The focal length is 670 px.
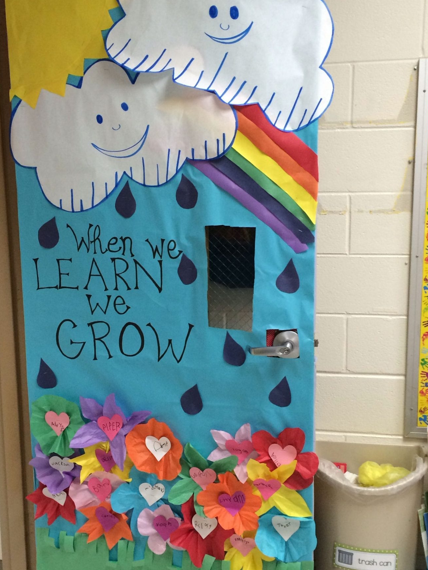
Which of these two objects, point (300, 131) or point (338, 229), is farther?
point (338, 229)

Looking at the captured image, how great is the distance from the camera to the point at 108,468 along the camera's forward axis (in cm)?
201

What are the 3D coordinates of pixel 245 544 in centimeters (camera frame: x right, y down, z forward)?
(9, 75, 194)

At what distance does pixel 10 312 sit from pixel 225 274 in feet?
2.32

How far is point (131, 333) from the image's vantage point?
6.44 ft

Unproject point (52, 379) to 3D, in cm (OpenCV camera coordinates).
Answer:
(-49, 29, 204)

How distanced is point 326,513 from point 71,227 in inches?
45.8

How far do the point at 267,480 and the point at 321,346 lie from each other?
1.57ft

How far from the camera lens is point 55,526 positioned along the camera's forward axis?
6.90 ft

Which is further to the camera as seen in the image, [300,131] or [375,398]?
[375,398]

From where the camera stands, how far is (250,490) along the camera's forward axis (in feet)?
6.34

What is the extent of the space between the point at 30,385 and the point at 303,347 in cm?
85

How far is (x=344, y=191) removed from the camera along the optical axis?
209 cm

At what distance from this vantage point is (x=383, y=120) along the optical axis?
6.68 ft

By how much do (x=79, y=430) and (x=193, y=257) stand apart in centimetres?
62

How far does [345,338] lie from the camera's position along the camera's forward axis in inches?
85.0

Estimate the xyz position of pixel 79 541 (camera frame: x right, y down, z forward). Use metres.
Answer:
(-0.42, 0.81, 2.09)

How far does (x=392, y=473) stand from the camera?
207 centimetres

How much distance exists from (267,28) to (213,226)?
533 mm

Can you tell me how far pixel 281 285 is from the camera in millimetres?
1860
